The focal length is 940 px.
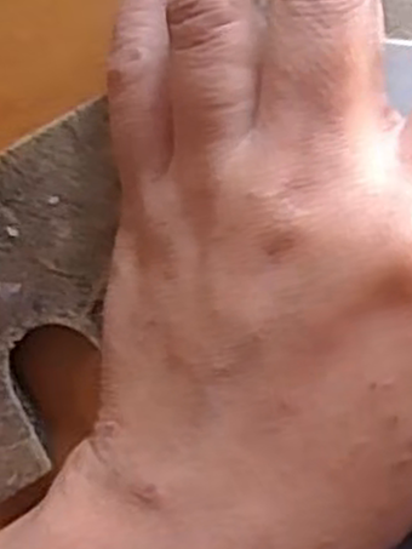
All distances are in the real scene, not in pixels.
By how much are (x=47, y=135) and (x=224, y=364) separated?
69 mm

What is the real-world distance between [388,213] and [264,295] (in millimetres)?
26

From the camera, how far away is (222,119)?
6.80 inches

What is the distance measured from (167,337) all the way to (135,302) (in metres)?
0.01

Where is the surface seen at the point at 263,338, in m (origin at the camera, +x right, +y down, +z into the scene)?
(0.010, 0.011, 0.169)

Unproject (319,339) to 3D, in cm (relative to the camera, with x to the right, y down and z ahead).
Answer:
(2.0, 1.1, 16.6)

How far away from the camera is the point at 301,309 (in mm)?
166

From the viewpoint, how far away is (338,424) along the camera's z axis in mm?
168

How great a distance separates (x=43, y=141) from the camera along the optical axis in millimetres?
206

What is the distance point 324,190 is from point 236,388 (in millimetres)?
39

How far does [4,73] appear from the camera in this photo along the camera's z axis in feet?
0.72

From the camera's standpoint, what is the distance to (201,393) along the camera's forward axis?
6.92 inches

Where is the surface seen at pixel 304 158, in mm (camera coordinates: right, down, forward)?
(18, -21, 167)

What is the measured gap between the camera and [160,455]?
7.10 inches

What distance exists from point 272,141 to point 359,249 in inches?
1.00

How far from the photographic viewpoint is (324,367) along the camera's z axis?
6.53 inches

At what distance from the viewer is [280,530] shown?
173 mm

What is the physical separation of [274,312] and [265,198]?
0.02 m
